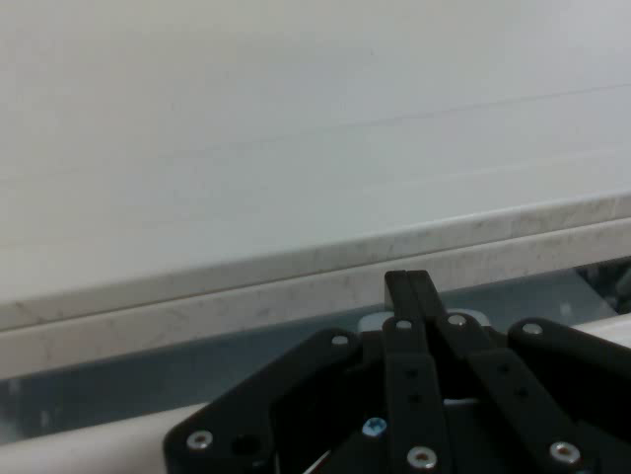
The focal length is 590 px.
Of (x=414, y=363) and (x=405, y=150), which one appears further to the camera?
(x=405, y=150)

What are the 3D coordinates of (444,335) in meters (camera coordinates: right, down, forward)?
(0.030, 0.023, 0.142)

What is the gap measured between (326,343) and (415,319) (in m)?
0.026

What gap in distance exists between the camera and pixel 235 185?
215 millimetres

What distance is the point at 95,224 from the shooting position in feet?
0.664

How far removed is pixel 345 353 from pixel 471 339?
3.0cm

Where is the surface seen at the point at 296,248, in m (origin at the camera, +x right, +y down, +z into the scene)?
(-0.007, 0.004, 0.198)

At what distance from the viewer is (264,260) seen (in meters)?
0.196

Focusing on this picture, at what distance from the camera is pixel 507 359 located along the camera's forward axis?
12.0cm

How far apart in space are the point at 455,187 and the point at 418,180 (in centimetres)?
1.3

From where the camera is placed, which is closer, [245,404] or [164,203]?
[245,404]

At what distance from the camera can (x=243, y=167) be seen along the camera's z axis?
0.727 ft

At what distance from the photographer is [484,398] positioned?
0.372 ft

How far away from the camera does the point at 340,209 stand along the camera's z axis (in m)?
0.208

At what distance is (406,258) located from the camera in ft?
0.682
